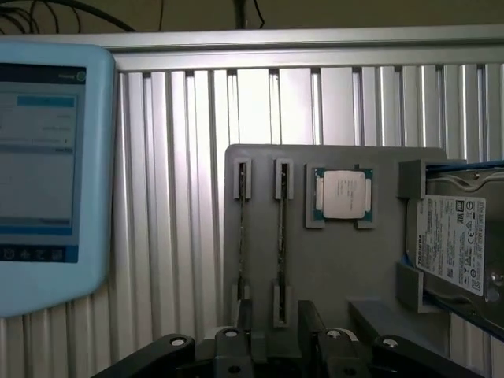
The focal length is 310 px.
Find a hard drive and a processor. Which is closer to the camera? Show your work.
Hard drive: pixel (457, 245), depth ≈ 21.2 cm
Processor: pixel (343, 194), depth ≈ 27.4 cm
Compare the depths: 21.2 < 27.4
Closer: hard drive
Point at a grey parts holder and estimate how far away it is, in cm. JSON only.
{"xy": [260, 157], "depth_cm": 28.6}
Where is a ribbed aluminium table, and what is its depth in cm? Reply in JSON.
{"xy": [173, 196], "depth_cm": 29.5}
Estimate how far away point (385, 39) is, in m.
0.295
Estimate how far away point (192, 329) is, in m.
0.295
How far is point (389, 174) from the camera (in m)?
0.288
